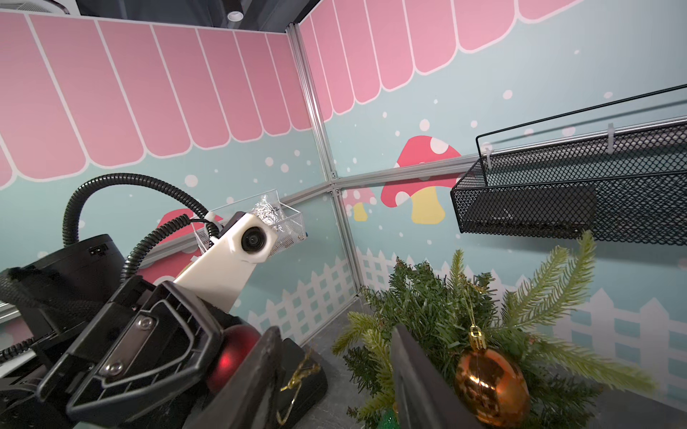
**Question:** how far is the spot at (61, 207) from the spot at (586, 124) in real life
Options: 45 cm | 67 cm | 102 cm | 153 cm
**Answer:** 102 cm

**Question:** How far into the scene is the spot at (265, 113), counting from the camera?
Options: 15 cm | 79 cm | 45 cm | 26 cm
**Answer:** 79 cm

**Question:** Camera distance of the spot at (586, 124)?
Options: 40 cm | 61 cm | 93 cm | 27 cm
**Answer:** 40 cm

